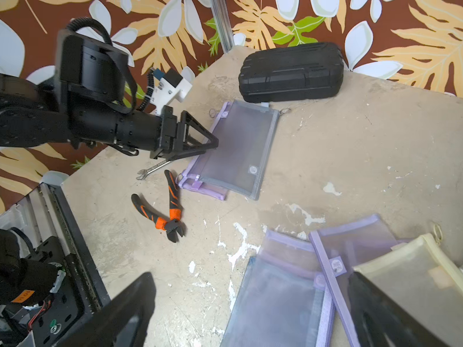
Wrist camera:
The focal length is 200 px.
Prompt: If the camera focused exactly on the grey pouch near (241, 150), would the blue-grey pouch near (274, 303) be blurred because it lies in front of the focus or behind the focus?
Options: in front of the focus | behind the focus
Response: in front of the focus

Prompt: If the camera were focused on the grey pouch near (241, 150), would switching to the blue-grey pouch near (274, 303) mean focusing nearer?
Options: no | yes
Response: yes

